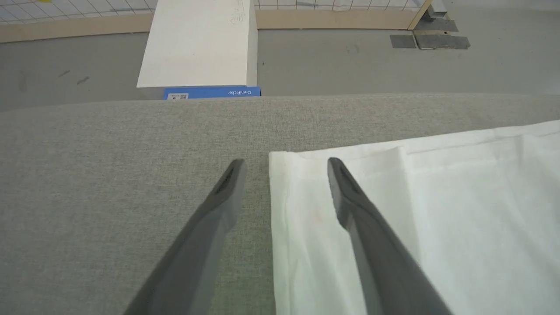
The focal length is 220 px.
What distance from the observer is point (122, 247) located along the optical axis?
137mm

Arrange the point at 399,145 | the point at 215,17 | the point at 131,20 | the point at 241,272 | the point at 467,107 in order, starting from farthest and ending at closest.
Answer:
the point at 131,20 > the point at 215,17 > the point at 467,107 > the point at 399,145 > the point at 241,272

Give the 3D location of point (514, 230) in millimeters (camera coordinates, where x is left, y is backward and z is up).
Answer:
(-158, -134, -54)

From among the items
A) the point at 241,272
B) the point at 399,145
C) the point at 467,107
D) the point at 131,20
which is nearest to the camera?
the point at 241,272

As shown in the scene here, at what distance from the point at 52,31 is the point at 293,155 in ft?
3.041

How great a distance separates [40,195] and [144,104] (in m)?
0.102

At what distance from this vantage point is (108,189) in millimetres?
153

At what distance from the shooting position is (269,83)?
605 mm

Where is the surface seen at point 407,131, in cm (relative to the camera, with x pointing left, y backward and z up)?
(-10.1, -16.7, 1.5)

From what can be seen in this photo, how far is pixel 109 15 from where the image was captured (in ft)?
1.910

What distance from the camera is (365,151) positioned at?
0.159m

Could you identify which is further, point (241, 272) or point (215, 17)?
point (215, 17)

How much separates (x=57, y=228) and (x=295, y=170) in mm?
171

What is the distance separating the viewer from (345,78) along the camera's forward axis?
0.604 m

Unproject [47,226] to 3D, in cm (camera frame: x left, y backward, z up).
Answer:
(16.3, -14.4, -5.5)

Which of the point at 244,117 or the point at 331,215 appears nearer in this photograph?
the point at 331,215

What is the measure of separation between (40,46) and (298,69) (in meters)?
0.836

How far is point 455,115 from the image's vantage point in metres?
0.176

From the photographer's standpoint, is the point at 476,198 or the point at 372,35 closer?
the point at 476,198

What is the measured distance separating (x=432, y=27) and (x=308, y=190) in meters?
0.805

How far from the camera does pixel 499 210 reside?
5.48 inches

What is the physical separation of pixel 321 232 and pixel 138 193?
0.423 ft

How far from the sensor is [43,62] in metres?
0.636
